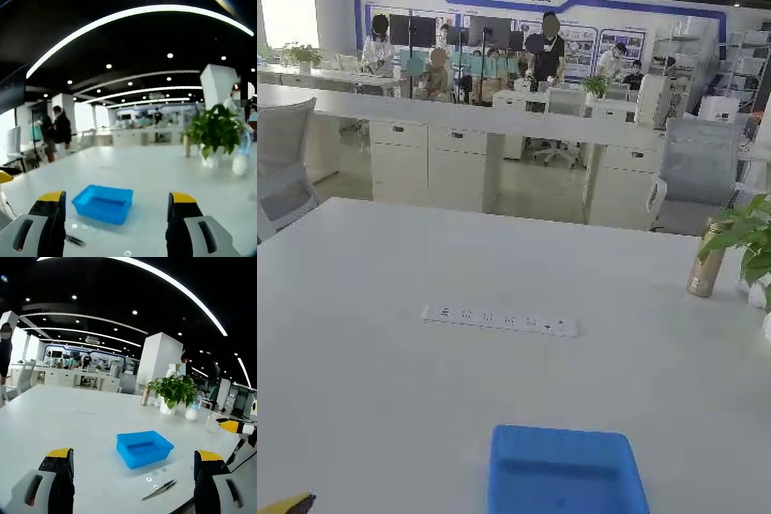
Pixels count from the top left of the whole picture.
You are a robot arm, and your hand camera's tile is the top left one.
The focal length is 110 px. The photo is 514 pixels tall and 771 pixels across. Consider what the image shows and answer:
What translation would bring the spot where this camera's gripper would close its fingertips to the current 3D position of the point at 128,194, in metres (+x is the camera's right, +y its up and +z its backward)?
(0.012, -0.126, -0.181)

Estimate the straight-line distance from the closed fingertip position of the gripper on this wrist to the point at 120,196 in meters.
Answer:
0.237

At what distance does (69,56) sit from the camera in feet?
6.670

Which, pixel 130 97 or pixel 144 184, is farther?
pixel 130 97

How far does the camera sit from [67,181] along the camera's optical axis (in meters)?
0.406

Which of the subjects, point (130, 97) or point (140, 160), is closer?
point (140, 160)

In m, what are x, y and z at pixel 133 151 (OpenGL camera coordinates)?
(0.040, -0.178, -0.859)

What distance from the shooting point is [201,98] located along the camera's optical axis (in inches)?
169.20

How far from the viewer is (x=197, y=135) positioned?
54.2cm

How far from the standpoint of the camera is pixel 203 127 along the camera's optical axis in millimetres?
505

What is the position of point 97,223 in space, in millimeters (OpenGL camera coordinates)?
(-75, -247, -210)

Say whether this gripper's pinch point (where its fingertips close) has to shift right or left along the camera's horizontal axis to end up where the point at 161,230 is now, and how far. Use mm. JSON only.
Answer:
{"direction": "right", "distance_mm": 101}

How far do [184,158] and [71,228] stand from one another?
28.37 inches

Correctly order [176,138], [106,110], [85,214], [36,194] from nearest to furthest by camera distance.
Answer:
[85,214] < [36,194] < [176,138] < [106,110]

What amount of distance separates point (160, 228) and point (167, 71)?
3.741 metres

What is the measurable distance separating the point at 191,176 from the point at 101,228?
0.438 meters

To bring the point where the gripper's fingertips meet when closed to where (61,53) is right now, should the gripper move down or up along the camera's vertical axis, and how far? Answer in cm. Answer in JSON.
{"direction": "up", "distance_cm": 185.6}

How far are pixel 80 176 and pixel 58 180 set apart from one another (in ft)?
0.349

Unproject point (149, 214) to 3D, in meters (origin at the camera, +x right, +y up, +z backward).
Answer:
(0.068, -0.240, -0.253)

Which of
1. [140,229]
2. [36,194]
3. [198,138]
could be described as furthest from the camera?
[198,138]

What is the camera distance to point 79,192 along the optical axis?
0.344 metres

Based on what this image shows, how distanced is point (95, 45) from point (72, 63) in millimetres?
853

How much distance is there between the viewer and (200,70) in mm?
2749

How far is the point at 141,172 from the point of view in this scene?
522mm

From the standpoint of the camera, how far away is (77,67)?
2536 mm

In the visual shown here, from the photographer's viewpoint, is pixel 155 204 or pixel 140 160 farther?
pixel 140 160

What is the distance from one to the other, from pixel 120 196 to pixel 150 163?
1.192ft
